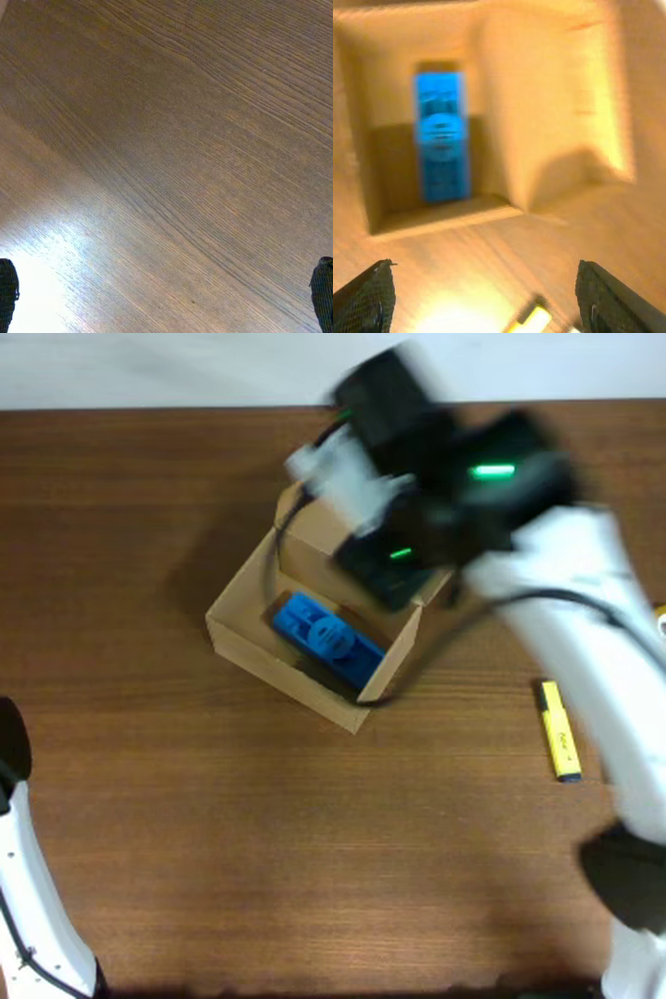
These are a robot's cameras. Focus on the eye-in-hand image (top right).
Give the straight-line distance between the blue case at pixel (441, 139) and the tool tip. No need to be exact.
=> 270 millimetres
The container at pixel (554, 110) on the left side of the tool?
=> no
How far away along the pointing direction is the container at pixel (554, 110) from the gripper fingertips? No need to be exact.
=> 260 millimetres
